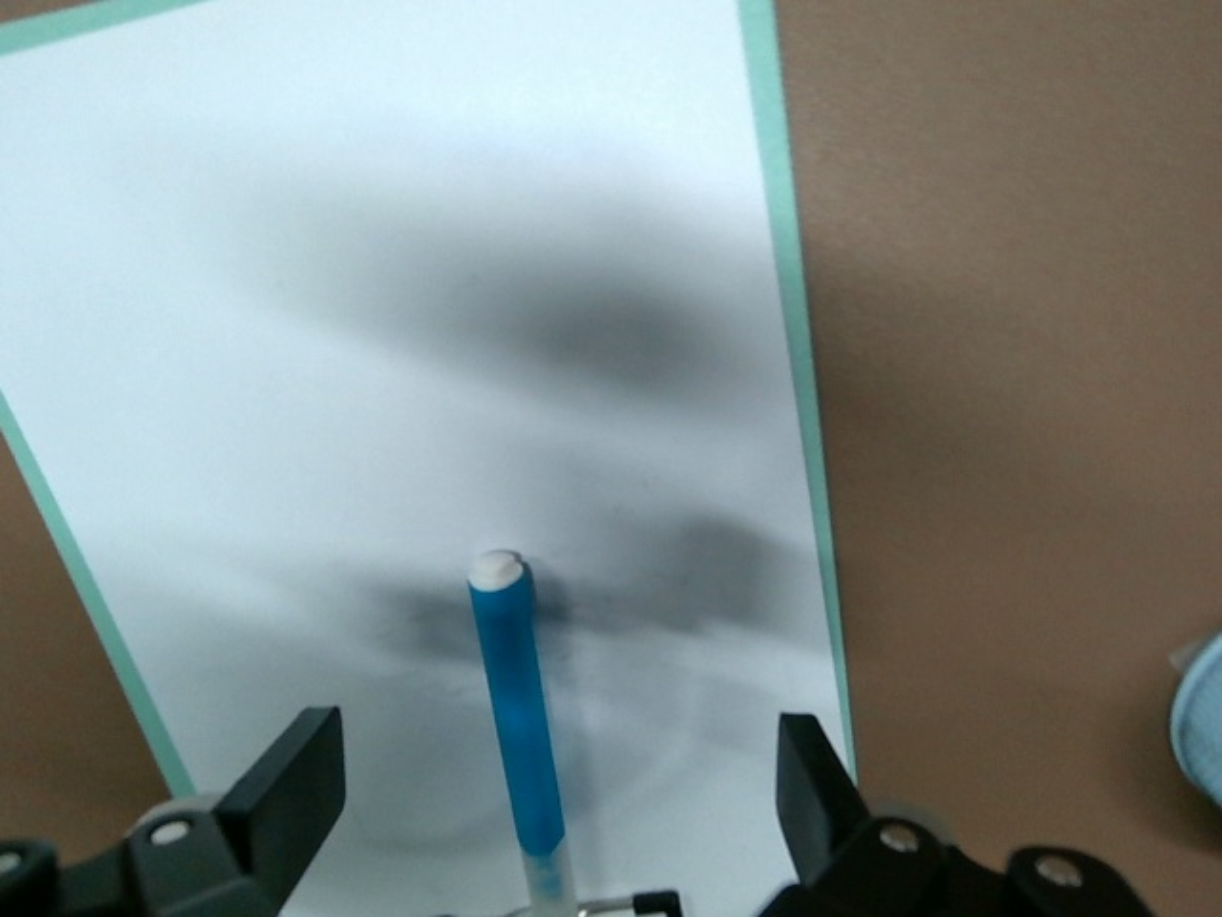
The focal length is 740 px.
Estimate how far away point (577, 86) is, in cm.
17.4
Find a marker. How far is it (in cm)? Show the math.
Location: (514, 705)
Endpoints: (498, 740), (549, 731)
Size in pixels = sqrt((549 - 498)^2 + (740 - 731)^2) = 52 px
Actual size: about 1.5 cm
Distance from the camera = focal length * actual size / size in pixels = 740 * 1.5 / 52 = 21.3 cm
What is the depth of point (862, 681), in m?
0.224
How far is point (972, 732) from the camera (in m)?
0.228
